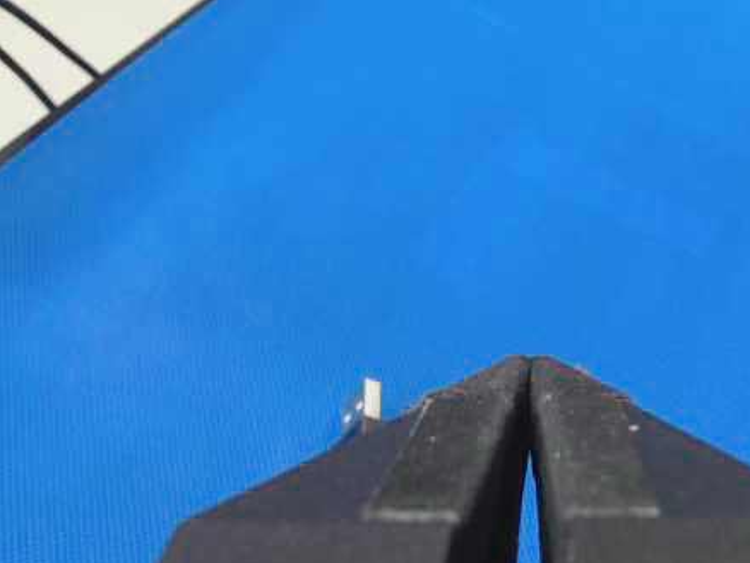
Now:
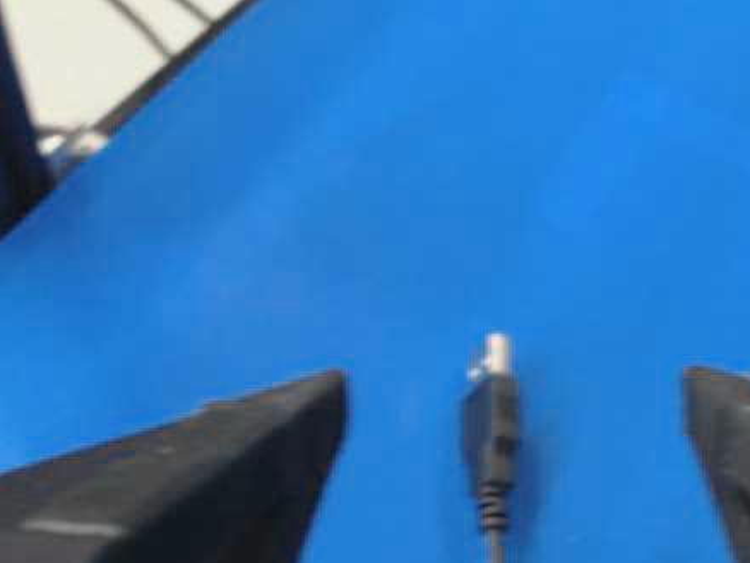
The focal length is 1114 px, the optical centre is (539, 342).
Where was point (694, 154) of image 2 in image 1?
[588, 195]
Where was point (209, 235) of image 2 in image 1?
[95, 267]
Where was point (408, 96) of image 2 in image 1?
[304, 136]
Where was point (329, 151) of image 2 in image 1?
[222, 187]
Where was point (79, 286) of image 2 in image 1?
out of view
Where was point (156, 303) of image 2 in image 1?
[36, 334]
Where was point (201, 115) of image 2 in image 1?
[92, 151]
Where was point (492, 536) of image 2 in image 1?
out of view
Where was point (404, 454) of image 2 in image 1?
hidden
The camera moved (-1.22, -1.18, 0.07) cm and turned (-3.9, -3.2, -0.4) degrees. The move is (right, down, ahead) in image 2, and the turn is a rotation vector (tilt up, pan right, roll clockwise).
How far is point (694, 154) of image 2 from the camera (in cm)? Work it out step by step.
Same point in image 1: (588, 195)
Lens distortion: small
Corrected for the turn = (588, 195) rotated by (3.9, 3.2, 0.4) degrees = (653, 117)
Parallax in x = 653 - 694 = -41 px
Pixels from centre = 653 - 539 = 114 px
Depth = (focal length · move right - pixels from centre · move ahead) / parallax = (1114 · (-1.22) - 114 · 0.07) / (-41) = (-1359.08 - 7.98) / (-41) = -1367.06 / (-41) = 33.3 cm
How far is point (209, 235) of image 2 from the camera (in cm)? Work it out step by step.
Same point in image 1: (95, 267)
Lens distortion: small
Corrected for the turn = (95, 267) rotated by (3.9, 3.2, 0.4) degrees = (164, 190)
Parallax in x = 164 - 209 = -45 px
Pixels from centre = 164 - 539 = -375 px
Depth = (focal length · move right - pixels from centre · move ahead) / parallax = (1114 · (-1.22) - (-375) · 0.07) / (-45) = (-1359.08 - (-26.25)) / (-45) = -1332.83 / (-45) = 29.6 cm
